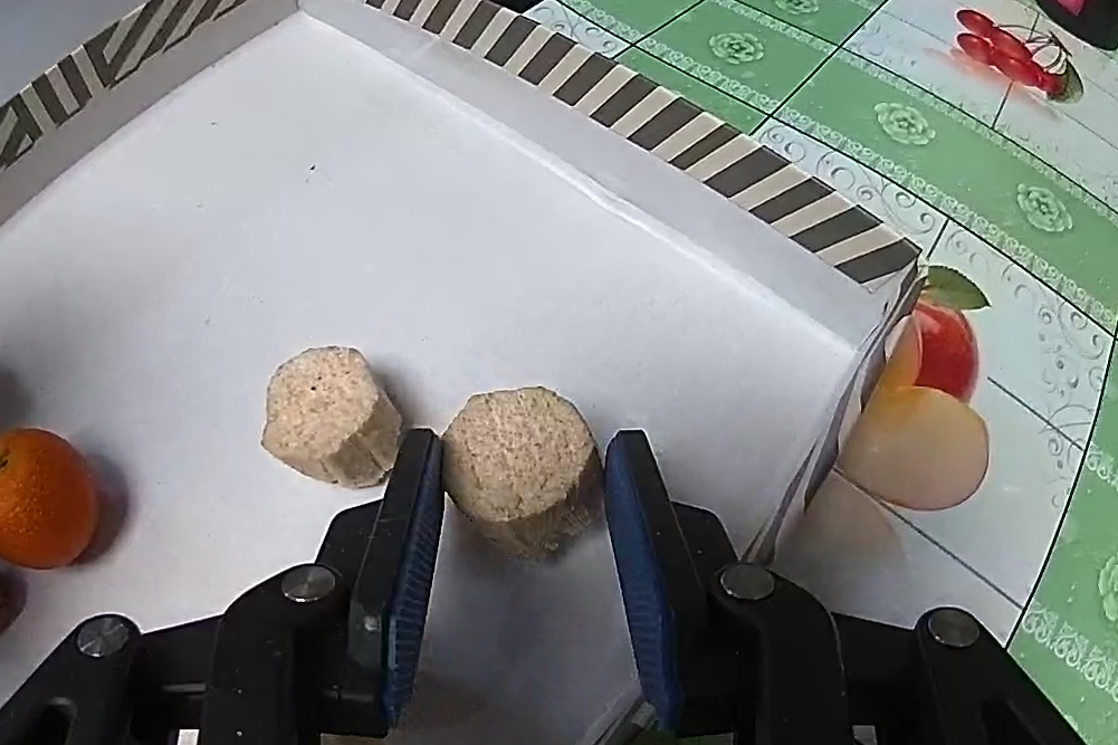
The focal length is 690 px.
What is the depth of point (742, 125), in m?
0.212
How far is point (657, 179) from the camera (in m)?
0.166
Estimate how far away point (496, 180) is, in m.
0.187
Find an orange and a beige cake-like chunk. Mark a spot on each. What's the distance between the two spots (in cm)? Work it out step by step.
Orange: at (31, 490), depth ≈ 11.1 cm
Beige cake-like chunk: at (328, 414), depth ≈ 12.9 cm
Gap in the image plane ≈ 6.5 cm
Depth gap = 12.9 - 11.1 = 1.8 cm
Straight-line distance = sqrt(gap in the image plane^2 + depth gap^2) = sqrt(6.5^2 + 1.8^2) = 6.7 cm
